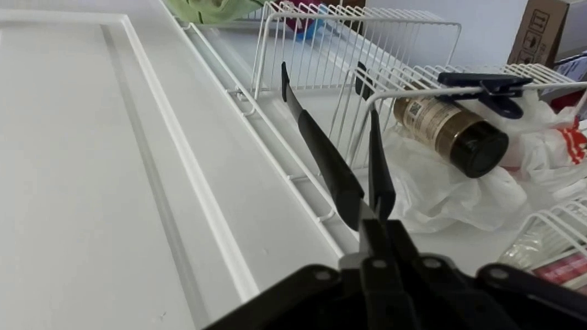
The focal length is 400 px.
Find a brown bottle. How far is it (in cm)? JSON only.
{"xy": [438, 127], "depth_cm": 34.1}
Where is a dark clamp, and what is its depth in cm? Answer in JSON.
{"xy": [485, 85], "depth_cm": 33.1}
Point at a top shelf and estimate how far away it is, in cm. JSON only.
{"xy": [554, 217], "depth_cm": 22.0}
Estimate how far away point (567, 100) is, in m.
1.25
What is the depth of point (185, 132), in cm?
44.0
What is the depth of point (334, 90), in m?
0.60
